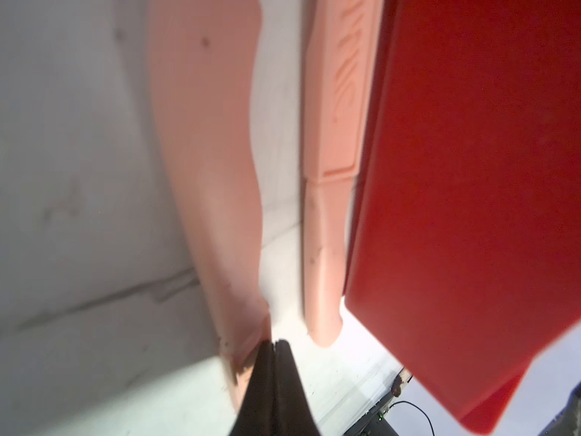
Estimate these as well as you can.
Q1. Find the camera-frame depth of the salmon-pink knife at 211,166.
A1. 5.4cm

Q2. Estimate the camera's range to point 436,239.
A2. 7.7cm

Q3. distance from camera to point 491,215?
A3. 6.3cm

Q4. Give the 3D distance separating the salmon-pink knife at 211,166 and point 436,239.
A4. 6.7cm

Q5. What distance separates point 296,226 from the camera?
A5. 8.5cm

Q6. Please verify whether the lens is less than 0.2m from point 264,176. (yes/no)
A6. yes

